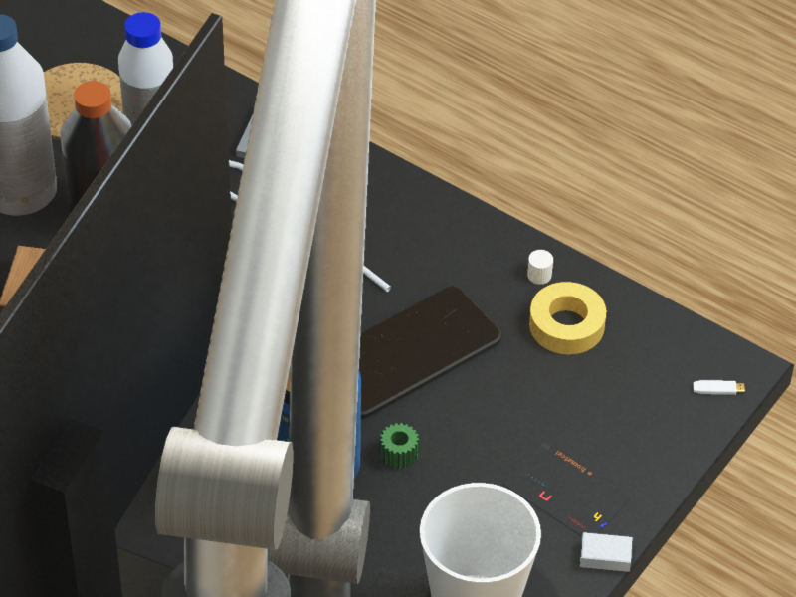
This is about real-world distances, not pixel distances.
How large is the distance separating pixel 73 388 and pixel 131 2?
191.7 centimetres

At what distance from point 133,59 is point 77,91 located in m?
0.098

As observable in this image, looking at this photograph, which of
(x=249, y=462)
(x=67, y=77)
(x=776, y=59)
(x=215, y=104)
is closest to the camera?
(x=249, y=462)

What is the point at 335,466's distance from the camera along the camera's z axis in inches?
68.70

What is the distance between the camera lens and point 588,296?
2.149 metres

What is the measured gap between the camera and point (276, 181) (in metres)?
1.402

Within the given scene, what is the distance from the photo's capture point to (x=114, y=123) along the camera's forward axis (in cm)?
212.7

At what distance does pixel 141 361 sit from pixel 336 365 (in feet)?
0.655

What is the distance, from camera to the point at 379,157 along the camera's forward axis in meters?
2.273

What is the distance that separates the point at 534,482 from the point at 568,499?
0.031 meters

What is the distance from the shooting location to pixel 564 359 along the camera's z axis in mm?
2130

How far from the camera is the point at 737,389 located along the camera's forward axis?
2.108 m

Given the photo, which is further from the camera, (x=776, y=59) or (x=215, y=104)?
(x=776, y=59)

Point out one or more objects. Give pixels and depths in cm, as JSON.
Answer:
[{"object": "plug", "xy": [717, 387], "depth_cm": 210.7}, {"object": "cap", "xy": [540, 267], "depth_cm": 216.7}]

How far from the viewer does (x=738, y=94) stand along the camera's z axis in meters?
3.480

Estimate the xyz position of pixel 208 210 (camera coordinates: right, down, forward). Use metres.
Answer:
(-0.135, -0.063, 1.859)

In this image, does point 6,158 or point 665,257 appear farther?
point 665,257

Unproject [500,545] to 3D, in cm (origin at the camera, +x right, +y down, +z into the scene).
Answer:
(7.7, 18.5, 195.6)
